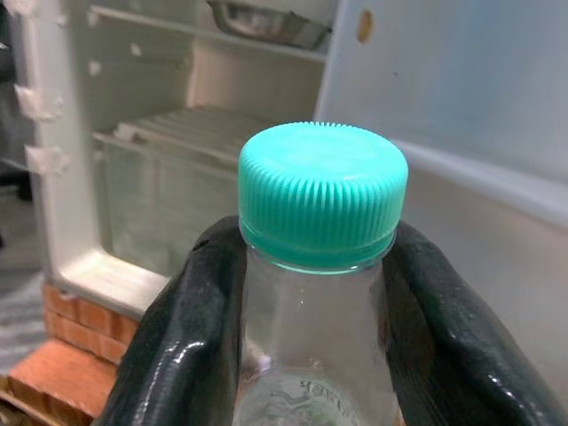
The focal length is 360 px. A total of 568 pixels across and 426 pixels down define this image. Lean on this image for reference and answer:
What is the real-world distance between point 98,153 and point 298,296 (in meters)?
0.558

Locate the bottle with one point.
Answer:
(314, 356)

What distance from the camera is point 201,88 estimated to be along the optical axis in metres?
0.735

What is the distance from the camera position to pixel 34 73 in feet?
1.418

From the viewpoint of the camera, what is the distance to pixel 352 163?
6.8 cm

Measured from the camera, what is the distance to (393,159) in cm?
7.2

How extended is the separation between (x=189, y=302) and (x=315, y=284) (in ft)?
0.081

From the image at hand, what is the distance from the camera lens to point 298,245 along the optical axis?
0.064 metres

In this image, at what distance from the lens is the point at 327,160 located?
0.225ft

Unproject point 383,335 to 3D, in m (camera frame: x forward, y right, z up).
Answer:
(0.082, 0.023, -0.029)

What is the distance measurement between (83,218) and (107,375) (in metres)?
0.273

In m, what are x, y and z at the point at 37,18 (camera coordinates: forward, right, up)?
(0.416, -0.282, 0.219)

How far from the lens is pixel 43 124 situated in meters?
0.461

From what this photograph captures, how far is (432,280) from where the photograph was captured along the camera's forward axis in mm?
65

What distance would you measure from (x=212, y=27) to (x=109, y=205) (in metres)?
0.323

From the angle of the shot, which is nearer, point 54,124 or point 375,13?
point 375,13

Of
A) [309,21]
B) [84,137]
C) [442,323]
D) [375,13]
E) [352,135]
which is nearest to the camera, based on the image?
[442,323]
